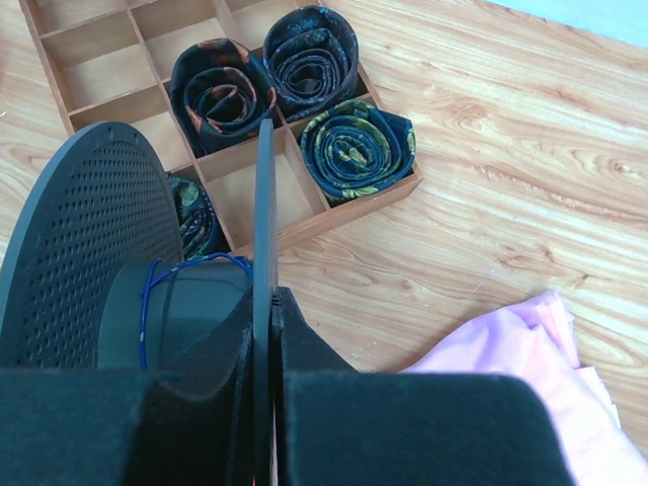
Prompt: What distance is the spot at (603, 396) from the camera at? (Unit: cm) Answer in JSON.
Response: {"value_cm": 39}

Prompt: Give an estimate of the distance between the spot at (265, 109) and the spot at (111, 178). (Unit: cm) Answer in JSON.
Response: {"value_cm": 24}

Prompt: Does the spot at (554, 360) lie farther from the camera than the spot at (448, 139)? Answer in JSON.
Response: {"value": false}

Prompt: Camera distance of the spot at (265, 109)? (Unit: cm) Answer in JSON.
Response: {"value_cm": 37}

